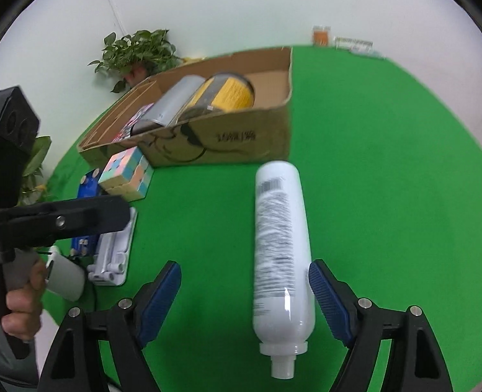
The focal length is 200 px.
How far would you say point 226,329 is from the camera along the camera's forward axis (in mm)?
161

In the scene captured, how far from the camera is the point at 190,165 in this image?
0.310 metres

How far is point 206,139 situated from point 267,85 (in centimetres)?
26.9

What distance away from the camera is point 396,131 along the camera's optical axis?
0.259 meters

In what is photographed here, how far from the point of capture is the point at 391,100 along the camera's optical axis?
320 mm

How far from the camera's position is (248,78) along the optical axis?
1.534 feet

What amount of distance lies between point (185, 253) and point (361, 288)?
197 millimetres

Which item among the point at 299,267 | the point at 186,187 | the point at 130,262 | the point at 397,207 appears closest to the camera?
the point at 299,267

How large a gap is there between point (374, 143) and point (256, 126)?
0.189 meters

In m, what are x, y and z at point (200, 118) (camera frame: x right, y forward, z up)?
(-0.051, 0.233, 0.098)

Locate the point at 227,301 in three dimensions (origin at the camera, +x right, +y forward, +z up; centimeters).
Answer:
(-1.5, 17.8, -10.4)

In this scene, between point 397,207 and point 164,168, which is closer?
point 397,207

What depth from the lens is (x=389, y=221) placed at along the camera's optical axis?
0.590 ft

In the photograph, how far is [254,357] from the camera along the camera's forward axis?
13.8 centimetres

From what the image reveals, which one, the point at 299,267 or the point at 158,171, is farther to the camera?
the point at 158,171

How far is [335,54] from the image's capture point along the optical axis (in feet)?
1.896

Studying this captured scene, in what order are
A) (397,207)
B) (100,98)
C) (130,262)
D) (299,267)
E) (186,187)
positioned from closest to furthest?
(299,267)
(397,207)
(130,262)
(186,187)
(100,98)

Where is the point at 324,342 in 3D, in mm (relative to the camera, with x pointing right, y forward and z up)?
(76, 131, -132)

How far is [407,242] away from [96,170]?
1.581ft

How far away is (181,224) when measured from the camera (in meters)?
0.245

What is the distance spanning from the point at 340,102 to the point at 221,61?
1.127ft

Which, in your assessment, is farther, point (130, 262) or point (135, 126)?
point (135, 126)

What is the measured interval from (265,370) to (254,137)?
26.1cm
